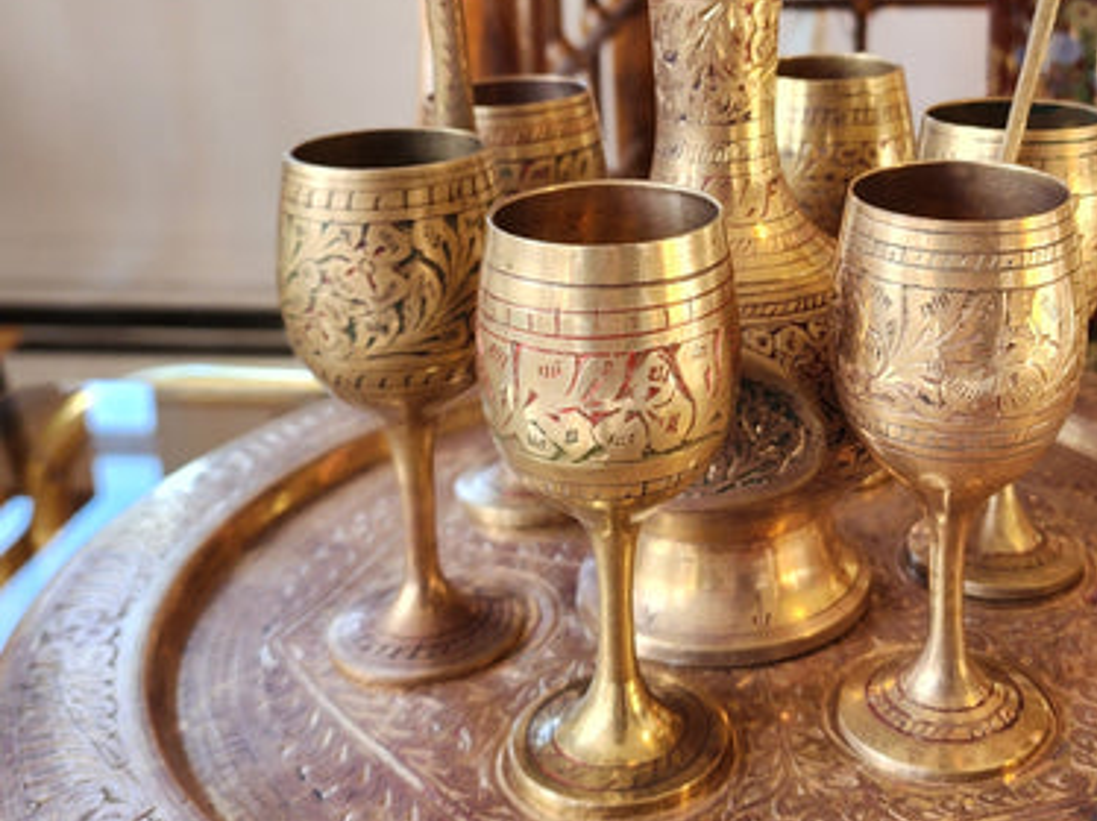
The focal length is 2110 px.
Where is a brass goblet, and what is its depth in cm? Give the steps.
Location: (608, 455)
Edges: (608, 180), (614, 813)
Apparent span = √((614 - 608)² + (813 - 180)²) = 633 px
Physical span ≈ 11.2 cm
Depth = focal length × physical span / apparent span = 2110 × 11.2 / 633 = 37.3 cm
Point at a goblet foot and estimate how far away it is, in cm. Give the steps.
Location: (608, 778)
Edges: (500, 772), (731, 749)
Apparent span = √((731 - 500)² + (772 - 749)²) = 232 px
Physical span ≈ 4.4 cm
Depth = focal length × physical span / apparent span = 2110 × 4.4 / 232 = 40.0 cm
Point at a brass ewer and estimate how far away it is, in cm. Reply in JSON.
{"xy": [725, 19], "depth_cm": 43.2}
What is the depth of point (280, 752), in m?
0.420
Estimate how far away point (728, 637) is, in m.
0.443
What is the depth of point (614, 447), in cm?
36.9
